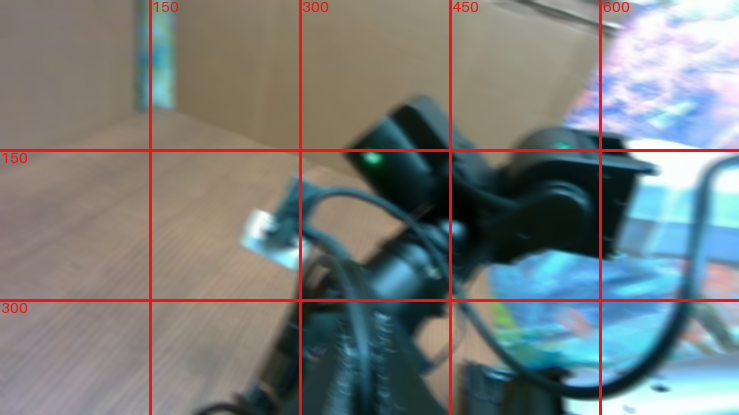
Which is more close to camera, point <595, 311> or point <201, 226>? Point <201, 226>
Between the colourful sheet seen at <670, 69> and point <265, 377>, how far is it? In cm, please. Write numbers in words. Eighty-one centimetres
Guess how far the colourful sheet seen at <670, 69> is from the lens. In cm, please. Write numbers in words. Sixty-six centimetres
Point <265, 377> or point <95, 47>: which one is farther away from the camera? Point <95, 47>
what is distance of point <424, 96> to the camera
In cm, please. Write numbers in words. Twenty-seven centimetres
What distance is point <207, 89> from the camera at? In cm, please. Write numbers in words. Eighty-three centimetres
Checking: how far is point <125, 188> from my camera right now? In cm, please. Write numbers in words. Sixty-one centimetres
